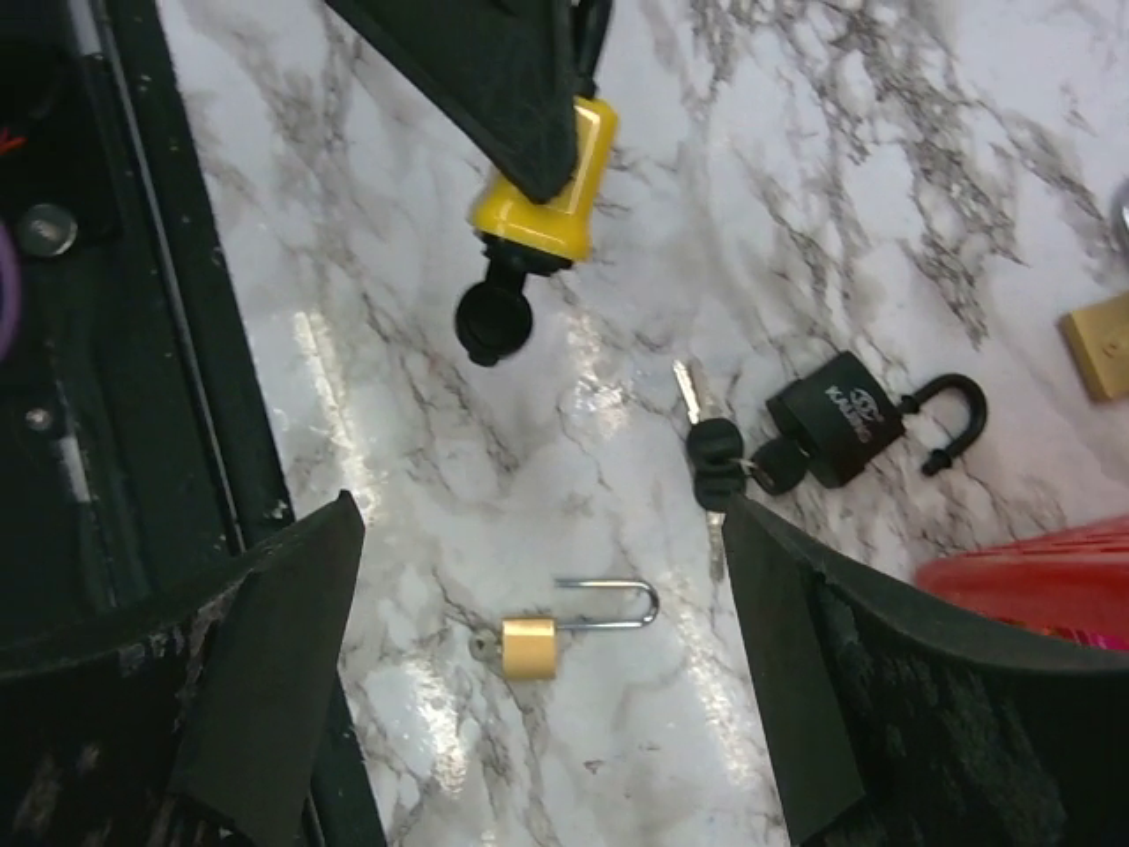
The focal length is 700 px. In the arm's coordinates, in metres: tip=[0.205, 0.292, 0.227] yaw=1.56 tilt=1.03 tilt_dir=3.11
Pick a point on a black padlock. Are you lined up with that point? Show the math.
Black padlock: pixel (833, 413)
Going straight down, the gripper lands at: (542, 528)
Gap right in the image ≈ 0.143 m
Gap up in the image ≈ 0.054 m
Image right, in the arm's axes = (cos(yaw), sin(yaw)) = (cos(1.56), sin(1.56)) = (0.011, 1.000)
Image up, in the arm's axes = (-sin(yaw), cos(yaw)) = (-1.000, 0.011)
Move = gap right × image right + gap up × image up = 0.143 × (0.011, 1.000) + 0.054 × (-1.000, 0.011) = (-0.052, 0.144) m
Target = tip + move = (0.205, 0.292) + (-0.052, 0.144) = (0.153, 0.436) m
Distance to move = √((-0.052)² + 0.144²) = 0.153 m
Lined up (within 0.02 m)? 0.153 ≥ 0.02, so no
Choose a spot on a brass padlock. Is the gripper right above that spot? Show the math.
Brass padlock: pixel (526, 652)
Going straight down, the gripper lands at: (542, 528)
Gap right in the image ≈ -0.008 m
Gap up in the image ≈ -0.060 m
Image right, in the arm's axes = (cos(yaw), sin(yaw)) = (cos(1.56), sin(1.56)) = (0.011, 1.000)
Image up, in the arm's axes = (-sin(yaw), cos(yaw)) = (-1.000, 0.011)
Move = gap right × image right + gap up × image up = -0.008 × (0.011, 1.000) + (-0.060) × (-1.000, 0.011) = (0.060, -0.009) m
Target = tip + move = (0.205, 0.292) + (0.060, -0.009) = (0.265, 0.283) m
Distance to move = √(0.060² + (-0.009)²) = 0.061 m
Lined up (within 0.02 m)? 0.061 ≥ 0.02, so no
